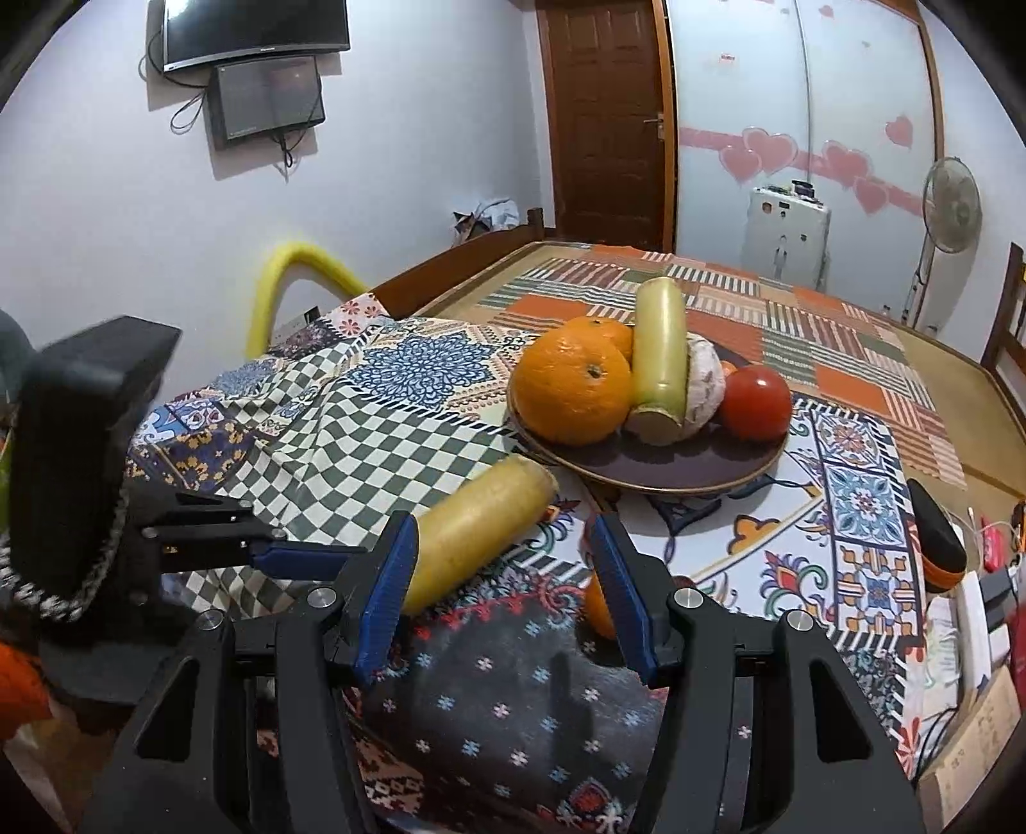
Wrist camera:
**Across, is the small orange located at (x=571, y=380) bigger than 0.1 m?**
No.

**What's the camera's distance to the long yellow fruit located at (x=475, y=522), in metres? Round it. Digits only.**
0.17

**Tell me the distance from the viewpoint to the plate located at (x=710, y=461). (in metres) Round it. Digits only.**
0.21

**What distance separates the small orange located at (x=571, y=380) from the plate located at (x=710, y=461), in metres? Round it. Digits only.**
0.10

